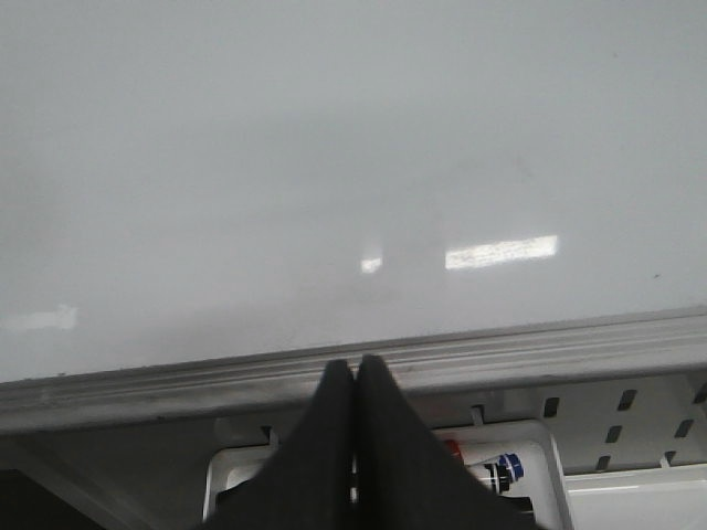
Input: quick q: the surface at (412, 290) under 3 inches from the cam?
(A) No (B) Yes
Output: (A)
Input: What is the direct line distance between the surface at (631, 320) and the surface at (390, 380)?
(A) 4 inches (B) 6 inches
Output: (A)
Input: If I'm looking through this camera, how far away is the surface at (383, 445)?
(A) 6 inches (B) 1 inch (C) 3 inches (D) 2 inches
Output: (C)
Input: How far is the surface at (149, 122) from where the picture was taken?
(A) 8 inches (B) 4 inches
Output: (A)
